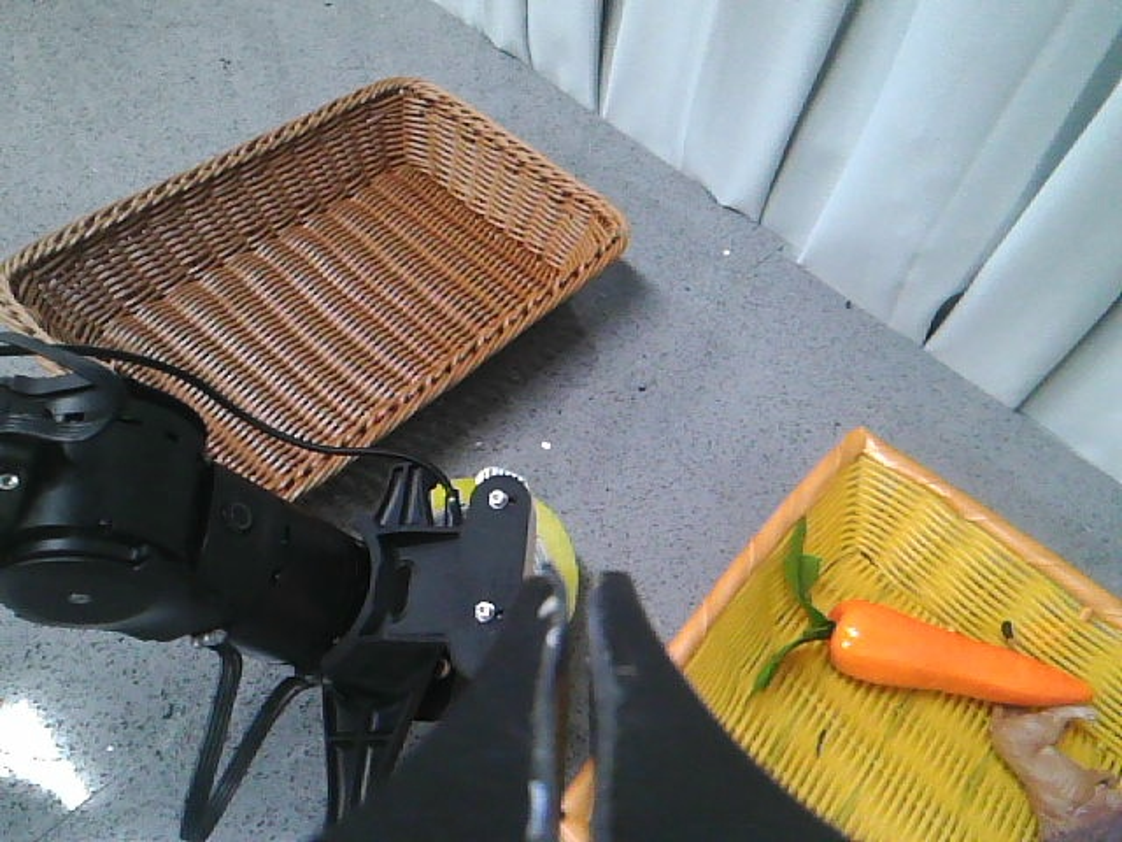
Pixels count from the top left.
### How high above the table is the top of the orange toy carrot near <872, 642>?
0.048 m

